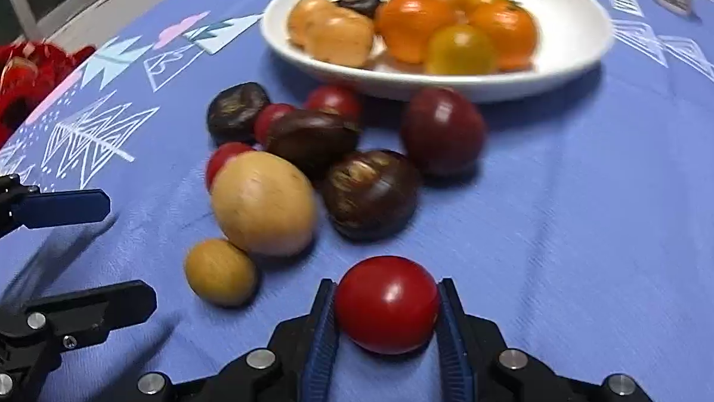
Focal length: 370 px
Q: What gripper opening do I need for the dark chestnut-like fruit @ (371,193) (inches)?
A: 1.5 inches
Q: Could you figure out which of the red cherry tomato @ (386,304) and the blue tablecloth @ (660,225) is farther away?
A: the blue tablecloth
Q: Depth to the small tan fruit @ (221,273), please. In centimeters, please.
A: 12.2 centimeters
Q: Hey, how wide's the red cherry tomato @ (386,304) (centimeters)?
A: 3.2 centimeters
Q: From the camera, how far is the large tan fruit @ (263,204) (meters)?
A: 0.118 meters
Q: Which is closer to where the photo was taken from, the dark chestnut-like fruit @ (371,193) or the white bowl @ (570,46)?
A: the dark chestnut-like fruit
